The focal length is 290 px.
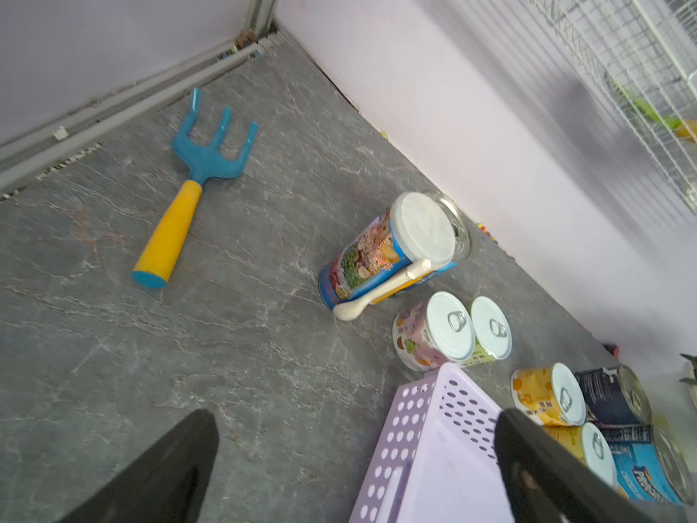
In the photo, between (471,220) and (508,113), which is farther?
(471,220)

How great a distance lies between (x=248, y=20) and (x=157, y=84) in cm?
20.7

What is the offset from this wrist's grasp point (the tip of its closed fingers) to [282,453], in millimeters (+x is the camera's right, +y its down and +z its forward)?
(-57, 103, 156)

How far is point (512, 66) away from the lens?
0.434m

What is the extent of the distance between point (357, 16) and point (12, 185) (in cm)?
46.9

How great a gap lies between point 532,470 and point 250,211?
31.4 centimetres

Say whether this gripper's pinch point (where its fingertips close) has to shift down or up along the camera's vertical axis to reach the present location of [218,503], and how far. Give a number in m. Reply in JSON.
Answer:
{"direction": "down", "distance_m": 0.117}

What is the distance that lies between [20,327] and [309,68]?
47.6 centimetres

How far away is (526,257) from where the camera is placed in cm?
63.0

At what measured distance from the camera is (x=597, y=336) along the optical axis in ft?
2.301

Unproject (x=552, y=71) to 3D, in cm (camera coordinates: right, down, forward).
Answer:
(29.8, -26.0, 42.3)

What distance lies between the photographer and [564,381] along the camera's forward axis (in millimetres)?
412

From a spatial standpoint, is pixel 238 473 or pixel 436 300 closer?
pixel 238 473

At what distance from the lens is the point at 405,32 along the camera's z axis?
0.448m

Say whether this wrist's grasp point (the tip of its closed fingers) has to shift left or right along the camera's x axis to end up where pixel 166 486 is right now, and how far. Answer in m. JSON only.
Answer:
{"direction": "left", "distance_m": 0.049}

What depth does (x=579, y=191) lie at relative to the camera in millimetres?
514

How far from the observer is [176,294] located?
25.7 cm

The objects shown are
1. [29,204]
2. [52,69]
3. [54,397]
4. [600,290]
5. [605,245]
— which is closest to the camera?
[54,397]

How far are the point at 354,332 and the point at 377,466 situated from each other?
12.1 cm

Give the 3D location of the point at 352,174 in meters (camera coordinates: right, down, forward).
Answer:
(0.006, -0.124, 0.444)

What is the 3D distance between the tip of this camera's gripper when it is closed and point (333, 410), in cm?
21.3

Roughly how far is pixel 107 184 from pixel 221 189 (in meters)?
0.096

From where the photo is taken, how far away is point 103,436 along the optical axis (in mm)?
201

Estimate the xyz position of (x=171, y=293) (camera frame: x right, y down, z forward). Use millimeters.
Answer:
(-152, 26, 255)

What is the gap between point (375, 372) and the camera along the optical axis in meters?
0.331

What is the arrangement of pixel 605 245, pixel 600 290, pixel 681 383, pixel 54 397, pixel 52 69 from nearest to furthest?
pixel 54 397, pixel 52 69, pixel 681 383, pixel 605 245, pixel 600 290

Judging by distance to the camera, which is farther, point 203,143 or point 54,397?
point 203,143
